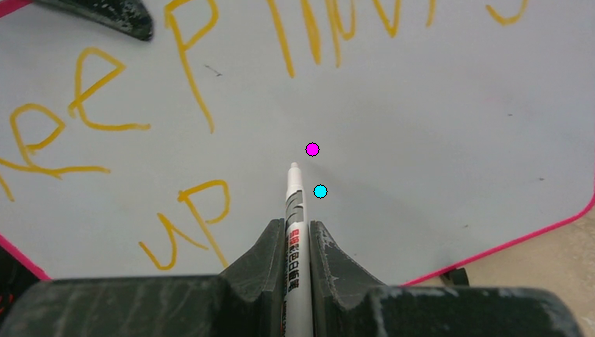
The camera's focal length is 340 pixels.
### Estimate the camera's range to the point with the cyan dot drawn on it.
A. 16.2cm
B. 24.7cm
B

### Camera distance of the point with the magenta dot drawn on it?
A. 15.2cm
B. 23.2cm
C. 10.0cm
B

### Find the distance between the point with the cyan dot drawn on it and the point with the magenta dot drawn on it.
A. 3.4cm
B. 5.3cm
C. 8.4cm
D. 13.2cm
A

